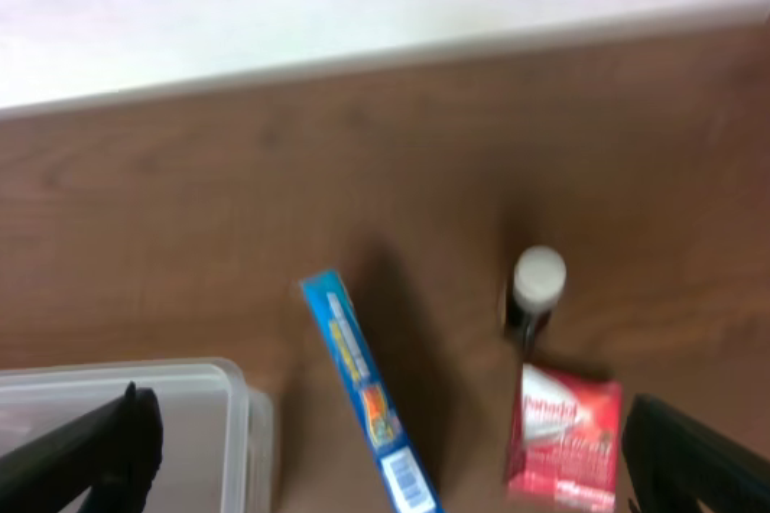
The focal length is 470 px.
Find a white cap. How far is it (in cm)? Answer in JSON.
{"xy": [542, 266], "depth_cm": 29.0}
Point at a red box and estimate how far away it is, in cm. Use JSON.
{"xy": [561, 468], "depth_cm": 31.4}
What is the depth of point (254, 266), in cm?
43.5
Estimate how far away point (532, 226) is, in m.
0.42
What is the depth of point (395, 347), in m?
0.39
